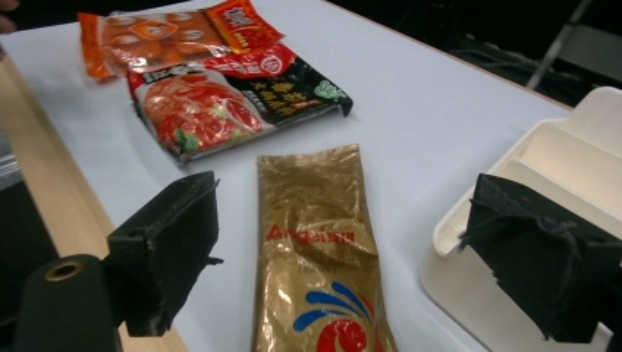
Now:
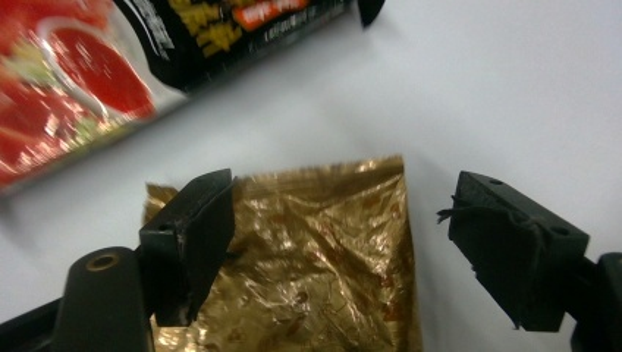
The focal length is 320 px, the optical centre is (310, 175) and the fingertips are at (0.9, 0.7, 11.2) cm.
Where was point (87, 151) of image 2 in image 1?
[233, 142]
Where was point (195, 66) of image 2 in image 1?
[278, 118]
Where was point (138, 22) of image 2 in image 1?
[254, 103]
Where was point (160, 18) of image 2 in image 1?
[261, 103]
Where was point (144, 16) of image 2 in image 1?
[256, 101]
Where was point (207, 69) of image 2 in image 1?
[283, 119]
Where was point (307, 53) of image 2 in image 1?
[320, 124]
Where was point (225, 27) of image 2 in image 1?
[288, 108]
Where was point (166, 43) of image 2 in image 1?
[264, 111]
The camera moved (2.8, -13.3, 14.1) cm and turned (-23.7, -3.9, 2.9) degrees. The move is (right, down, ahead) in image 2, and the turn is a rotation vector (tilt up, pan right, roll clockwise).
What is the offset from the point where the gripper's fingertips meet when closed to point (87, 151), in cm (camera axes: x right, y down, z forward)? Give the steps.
Same point in image 1: (233, 142)
Lens distortion: small
Corrected for the turn = (233, 142) rotated by (23.7, 3.9, -2.9) degrees = (242, -1)
Disparity in x = 242 - 87 = 155 px
Pixels from centre = 242 - 310 = -68 px
Depth = (focal length · move right - pixels from centre · move ahead) / disparity = (320 · 2.8 - (-68) · 14.1) / 155 = (896 - (-958.8)) / 155 = 1854.8 / 155 = 12.0 cm
Right of the camera = (x - centre x) · depth / focal length = (87 - 310) · 12.0 / 320 = -8.4 cm
Down from the camera = (y - centre y) · depth / focal length = (151 - 175) · 12.0 / 320 = -0.9 cm
From the fingertips = (right, down, depth) - fingertips = (-8.4, -0.9, 12.0) - (0.9, 0.7, 11.2) = (-9.3, -1.6, 0.8) cm
If I closed now, would that point be between the fingertips? no
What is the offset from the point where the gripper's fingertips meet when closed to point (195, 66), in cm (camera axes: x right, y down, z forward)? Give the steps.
Same point in image 1: (278, 118)
Lens distortion: small
Corrected for the turn = (278, 118) rotated by (23.7, 3.9, -2.9) degrees = (289, -37)
Disparity in y = -37 - 66 = -103 px
Pixels from centre = -37 - 175 = -212 px
Depth = (focal length · move down - pixels from centre · move ahead) / disparity = (320 · (-13.3) - (-212) · 14.1) / (-103) = (-4256 - (-2989.2)) / (-103) = -1266.8 / (-103) = 12.3 cm
Right of the camera = (x - centre x) · depth / focal length = (195 - 310) · 12.3 / 320 = -4.4 cm
Down from the camera = (y - centre y) · depth / focal length = (66 - 175) · 12.3 / 320 = -4.2 cm
From the fingertips = (right, down, depth) - fingertips = (-4.4, -4.2, 12.3) - (0.9, 0.7, 11.2) = (-5.3, -4.9, 1.1) cm
If I closed now, would that point be between the fingertips? no
